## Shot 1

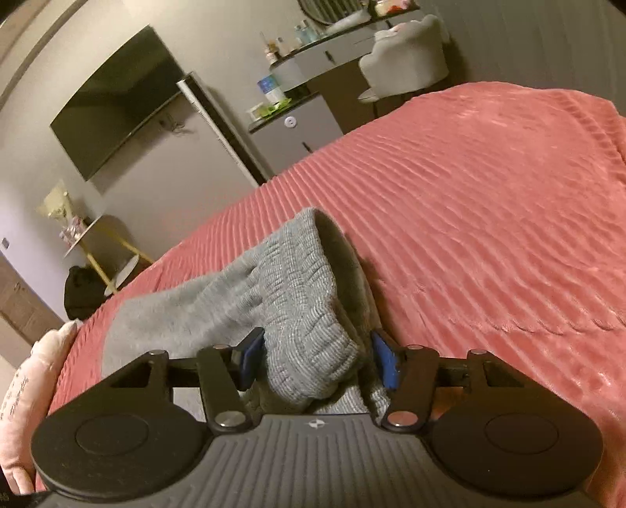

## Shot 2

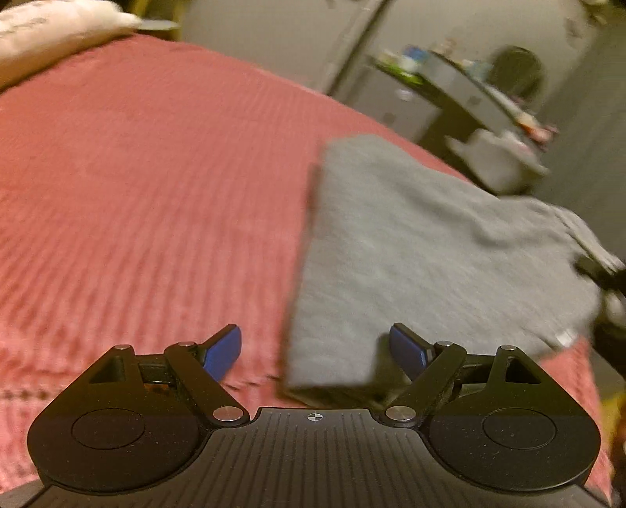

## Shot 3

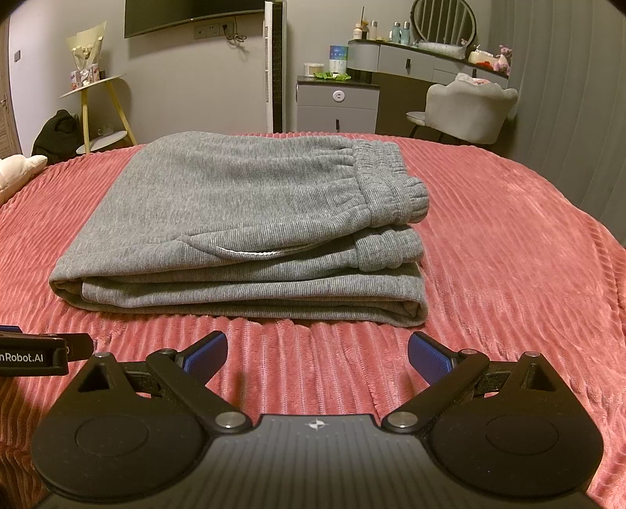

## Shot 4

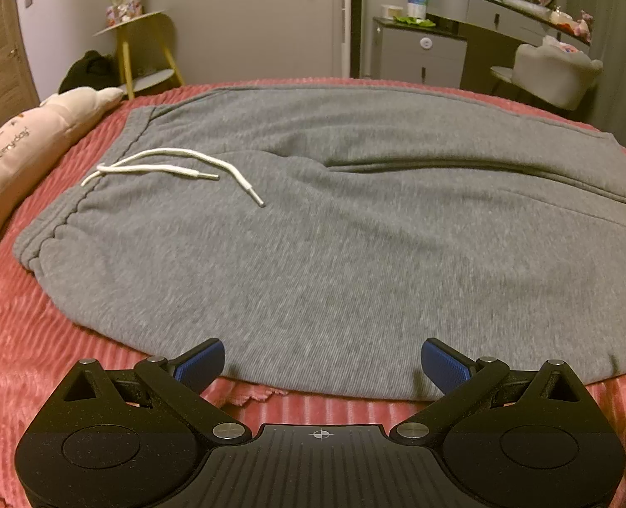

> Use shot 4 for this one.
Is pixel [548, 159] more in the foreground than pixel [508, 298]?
no
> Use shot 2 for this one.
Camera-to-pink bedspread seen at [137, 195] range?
Approximately 8.4 inches.
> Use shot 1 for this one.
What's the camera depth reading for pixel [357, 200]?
It's 13.5 inches away.
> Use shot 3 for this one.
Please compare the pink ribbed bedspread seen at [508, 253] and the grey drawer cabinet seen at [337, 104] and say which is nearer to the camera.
The closer one is the pink ribbed bedspread.
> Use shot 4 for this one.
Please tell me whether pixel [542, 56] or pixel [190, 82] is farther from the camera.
Looks like pixel [190, 82].
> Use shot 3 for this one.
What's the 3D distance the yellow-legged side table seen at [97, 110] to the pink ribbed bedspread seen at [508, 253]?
~97.0 inches
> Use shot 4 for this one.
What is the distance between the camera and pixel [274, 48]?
The depth is 63.8 inches.
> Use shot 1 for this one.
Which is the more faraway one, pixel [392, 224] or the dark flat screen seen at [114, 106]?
It would be the dark flat screen seen at [114, 106].
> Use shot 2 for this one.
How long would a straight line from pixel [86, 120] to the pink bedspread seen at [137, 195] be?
Roughly 6.0 inches.
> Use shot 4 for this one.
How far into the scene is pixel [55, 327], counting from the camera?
It's roughly 7.6 inches from the lens.
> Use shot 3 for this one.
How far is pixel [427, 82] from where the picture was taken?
Roughly 47.8 inches.
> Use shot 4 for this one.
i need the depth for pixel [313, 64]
66.3 inches from the camera.
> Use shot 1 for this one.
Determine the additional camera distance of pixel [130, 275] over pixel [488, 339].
My estimate is 63.5 inches.
